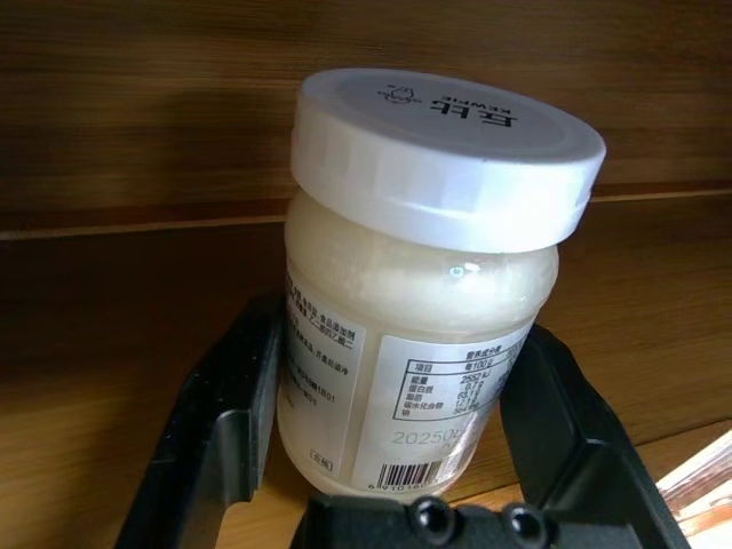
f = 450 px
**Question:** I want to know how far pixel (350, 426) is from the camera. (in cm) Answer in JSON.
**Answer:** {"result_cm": 8.6}

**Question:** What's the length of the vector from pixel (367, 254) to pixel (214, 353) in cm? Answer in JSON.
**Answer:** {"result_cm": 3.3}

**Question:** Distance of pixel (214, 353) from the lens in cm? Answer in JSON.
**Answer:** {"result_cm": 7.8}

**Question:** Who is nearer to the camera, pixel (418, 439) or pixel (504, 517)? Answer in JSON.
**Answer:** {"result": "pixel (504, 517)"}

